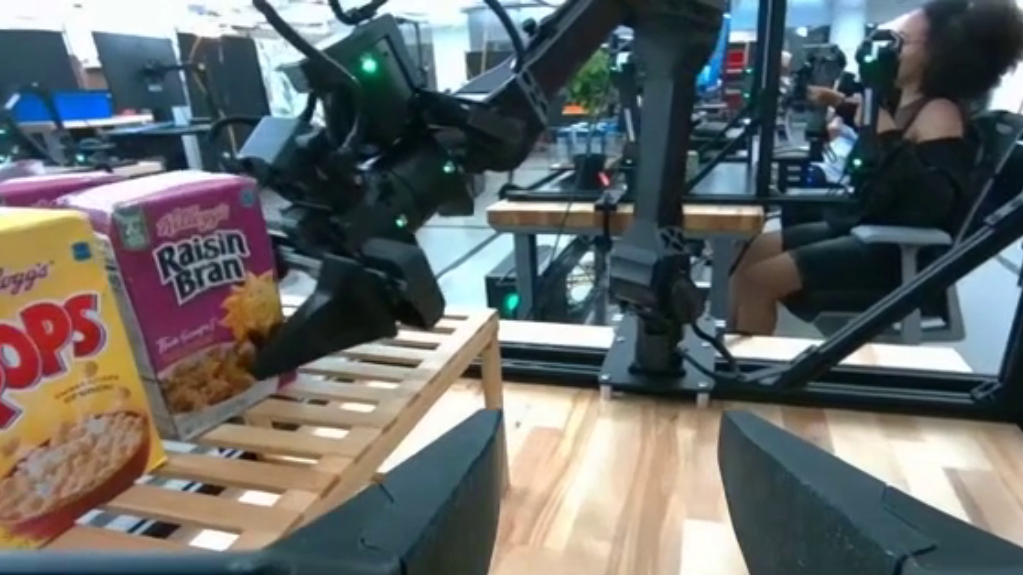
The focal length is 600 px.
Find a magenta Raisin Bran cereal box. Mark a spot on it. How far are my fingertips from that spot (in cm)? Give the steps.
Where the fingertips would meet: pixel (620, 438), depth ≈ 11.0 cm
Magenta Raisin Bran cereal box: pixel (178, 220), depth ≈ 27.1 cm
Forward = object depth - fingertip depth = 27.1 - 11.0 = 16.1 cm
Right of the fingertips ≈ -18.9 cm
Down from the fingertips ≈ -7.2 cm
Distance = √(forward² + right² + down²) = √(16.1² + (-18.9)² + (-7.2)²) = 25.9 cm
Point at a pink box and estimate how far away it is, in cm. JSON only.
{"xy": [32, 191], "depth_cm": 29.0}
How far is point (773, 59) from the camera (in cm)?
171.4
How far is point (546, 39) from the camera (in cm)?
46.0
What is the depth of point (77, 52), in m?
3.548
